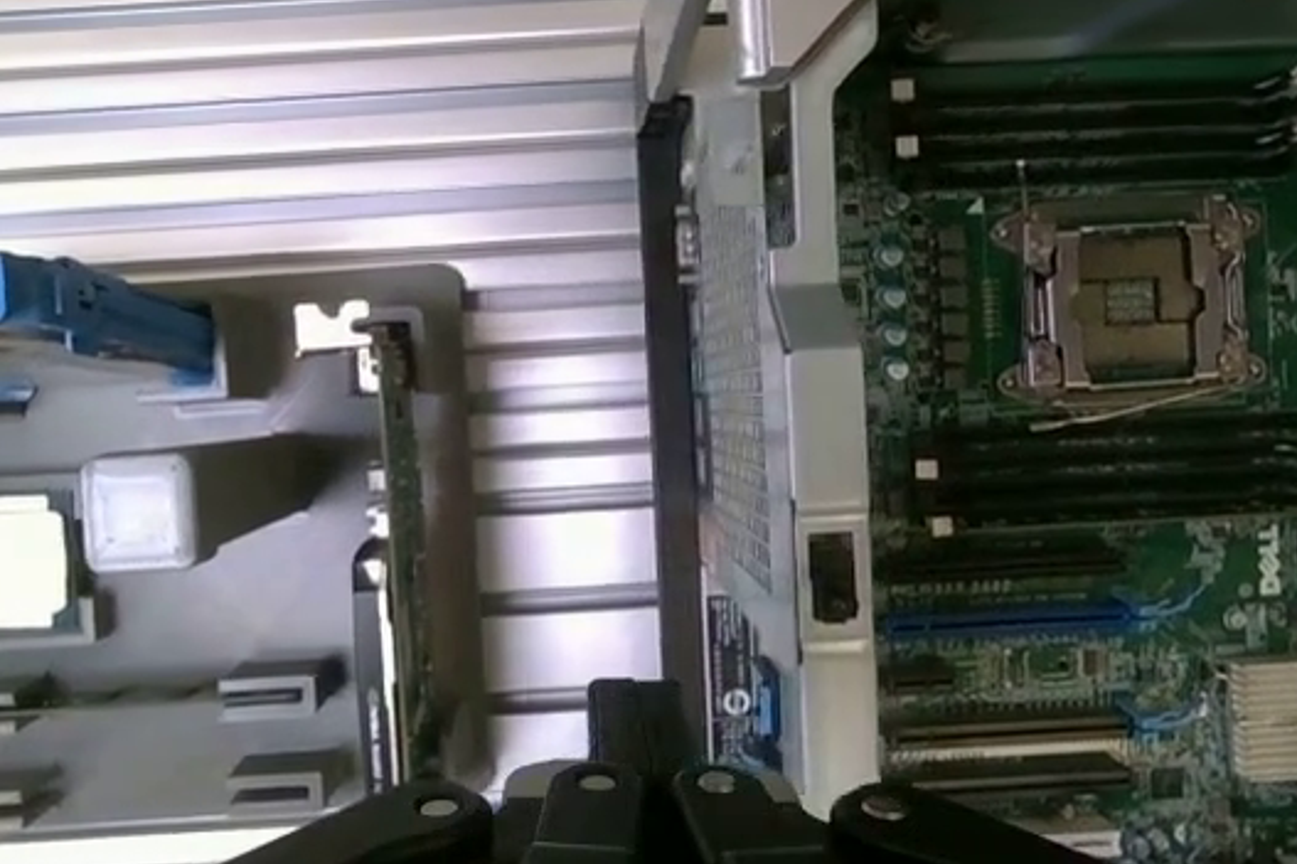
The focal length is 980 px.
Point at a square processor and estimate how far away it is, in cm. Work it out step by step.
Position in the image: (1133, 291)
Edges: (1022, 302), (1243, 294)
Size in pixels = sqrt((1243 - 1022)**2 + (302 - 294)**2) = 221 px
Real size ~ 8.3 cm
Distance from the camera = focal length * real size / size in pixels = 980 * 8.3 / 221 = 36.8 cm
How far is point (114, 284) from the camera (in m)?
0.266
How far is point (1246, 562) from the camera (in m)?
0.362
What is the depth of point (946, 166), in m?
0.356
